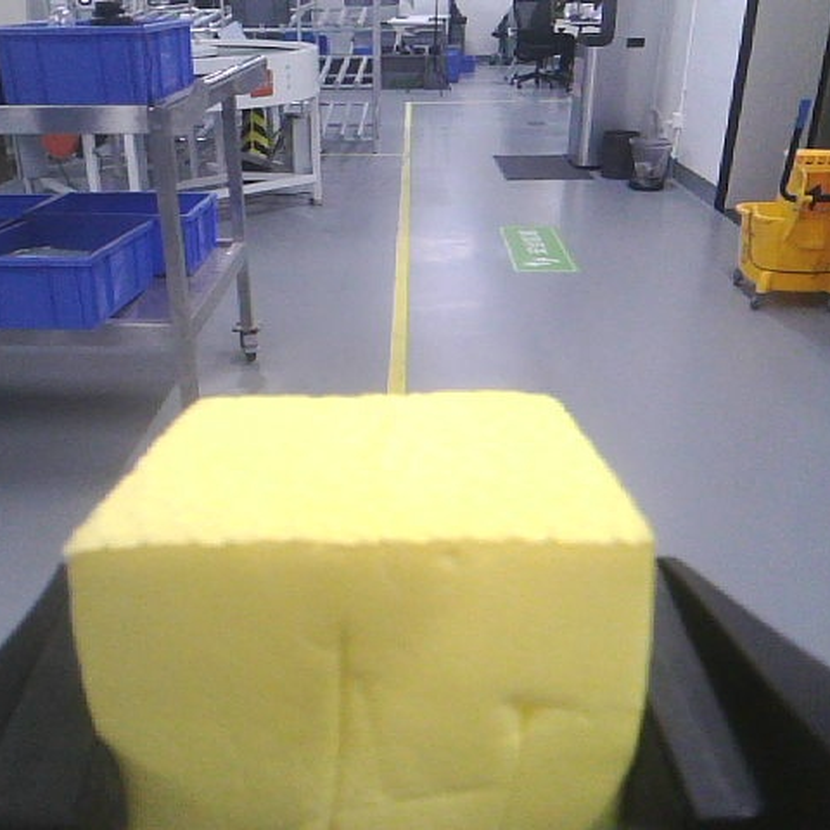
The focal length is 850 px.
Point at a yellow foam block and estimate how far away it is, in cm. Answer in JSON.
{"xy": [367, 587], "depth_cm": 7.6}
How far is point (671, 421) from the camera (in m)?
2.291
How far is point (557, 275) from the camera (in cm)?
341.3
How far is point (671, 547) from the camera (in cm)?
179.5
